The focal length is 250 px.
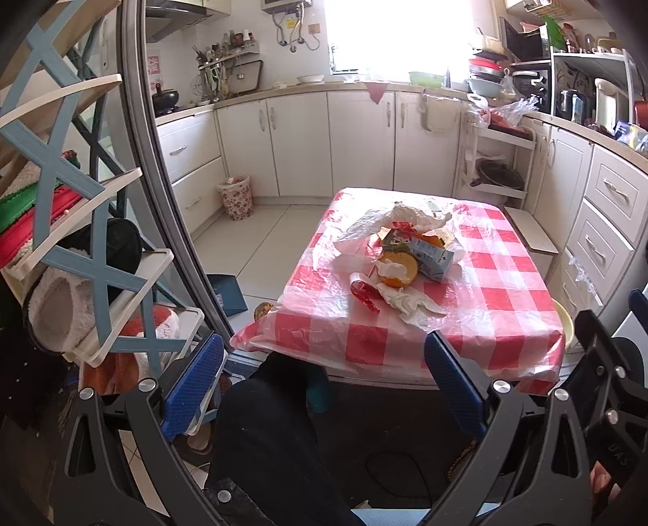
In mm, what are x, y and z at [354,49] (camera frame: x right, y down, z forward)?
(239, -1588, 1335)

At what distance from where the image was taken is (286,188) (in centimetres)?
155.4

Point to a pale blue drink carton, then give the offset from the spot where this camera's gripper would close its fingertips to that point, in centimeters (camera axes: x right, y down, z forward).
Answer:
(431, 259), offset (17.6, -4.1, 24.8)

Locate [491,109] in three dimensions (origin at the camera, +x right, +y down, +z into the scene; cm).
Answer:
(83.1, -75.9, 84.2)

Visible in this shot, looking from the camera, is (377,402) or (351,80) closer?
(377,402)

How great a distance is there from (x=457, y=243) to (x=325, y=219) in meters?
0.30

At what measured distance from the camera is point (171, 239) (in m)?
0.51

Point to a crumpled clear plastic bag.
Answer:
(405,218)

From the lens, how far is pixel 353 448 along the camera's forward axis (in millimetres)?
522

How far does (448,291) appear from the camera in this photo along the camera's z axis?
37.5cm

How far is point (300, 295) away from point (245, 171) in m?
1.40

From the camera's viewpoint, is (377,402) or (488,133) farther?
(488,133)

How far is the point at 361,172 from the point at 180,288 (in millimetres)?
1167

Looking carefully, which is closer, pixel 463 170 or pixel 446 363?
pixel 446 363

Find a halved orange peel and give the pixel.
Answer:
[399, 268]

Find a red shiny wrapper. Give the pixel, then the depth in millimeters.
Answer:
(364, 295), 380 millimeters

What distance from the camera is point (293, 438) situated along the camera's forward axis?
0.782 ft

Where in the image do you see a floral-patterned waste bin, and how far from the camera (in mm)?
(236,196), 1444 mm

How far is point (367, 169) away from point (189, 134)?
1.05 meters

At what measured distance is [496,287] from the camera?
366 mm

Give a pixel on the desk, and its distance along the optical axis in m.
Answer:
(506, 323), 0.303 m

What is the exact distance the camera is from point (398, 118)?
1124 mm

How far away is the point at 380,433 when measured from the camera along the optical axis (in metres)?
0.55
